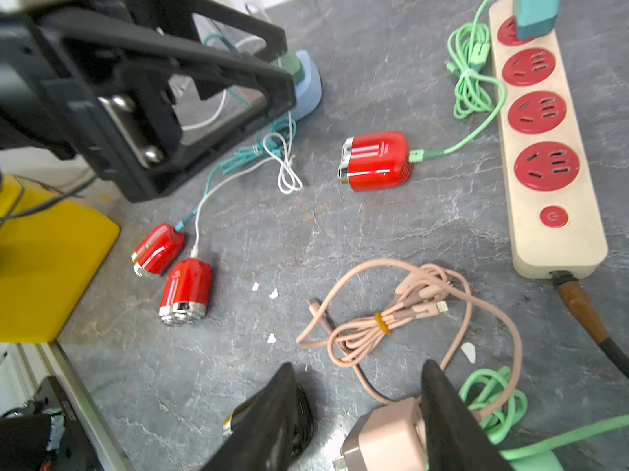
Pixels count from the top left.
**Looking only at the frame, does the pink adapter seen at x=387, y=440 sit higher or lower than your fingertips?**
lower

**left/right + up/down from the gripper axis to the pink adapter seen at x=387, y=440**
right: 0.8 in and down: 3.2 in

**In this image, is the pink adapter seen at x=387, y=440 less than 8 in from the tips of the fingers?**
yep

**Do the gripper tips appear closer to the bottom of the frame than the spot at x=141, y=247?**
yep

